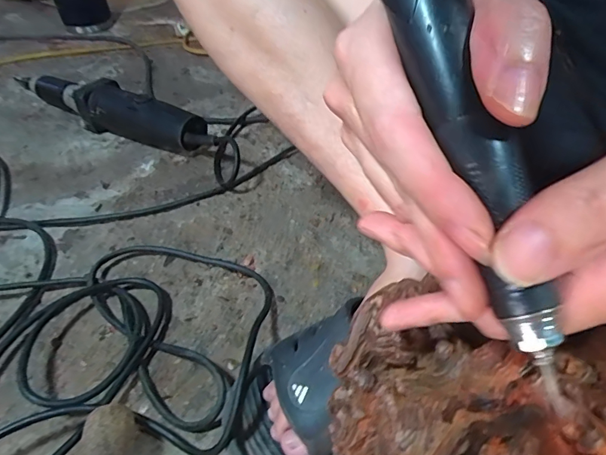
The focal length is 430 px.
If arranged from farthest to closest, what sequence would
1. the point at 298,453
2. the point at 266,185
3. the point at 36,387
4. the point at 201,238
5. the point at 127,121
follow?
the point at 127,121, the point at 266,185, the point at 201,238, the point at 36,387, the point at 298,453

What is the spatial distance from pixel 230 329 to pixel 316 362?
0.12m

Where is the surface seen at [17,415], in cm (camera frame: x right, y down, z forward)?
(-22.7, 15.0, 36.4)

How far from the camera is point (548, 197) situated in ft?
0.36

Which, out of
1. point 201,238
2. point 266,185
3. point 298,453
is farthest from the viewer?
point 266,185

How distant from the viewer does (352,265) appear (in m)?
0.46

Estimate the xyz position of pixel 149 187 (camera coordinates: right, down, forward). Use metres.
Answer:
(-0.197, -0.052, 0.580)

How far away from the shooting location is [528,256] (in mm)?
108

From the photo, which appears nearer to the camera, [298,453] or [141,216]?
[298,453]

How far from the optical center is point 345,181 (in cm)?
34.1

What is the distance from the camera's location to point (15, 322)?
417 mm

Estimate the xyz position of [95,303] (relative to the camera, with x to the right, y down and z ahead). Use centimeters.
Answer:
(-19.6, 7.2, 42.9)

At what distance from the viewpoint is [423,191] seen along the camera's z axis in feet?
0.41

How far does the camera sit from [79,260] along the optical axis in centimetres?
48.0

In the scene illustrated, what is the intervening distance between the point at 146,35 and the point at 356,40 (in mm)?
960

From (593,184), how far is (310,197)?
0.45 metres

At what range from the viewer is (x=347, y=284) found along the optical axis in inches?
17.30

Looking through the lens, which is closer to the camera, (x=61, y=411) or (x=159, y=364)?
(x=61, y=411)

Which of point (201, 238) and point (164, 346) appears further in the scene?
point (201, 238)

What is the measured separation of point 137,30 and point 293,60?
0.83 m

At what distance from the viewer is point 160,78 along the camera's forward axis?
0.81 metres

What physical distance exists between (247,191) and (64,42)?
2.096 ft

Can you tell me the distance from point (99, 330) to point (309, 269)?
206mm
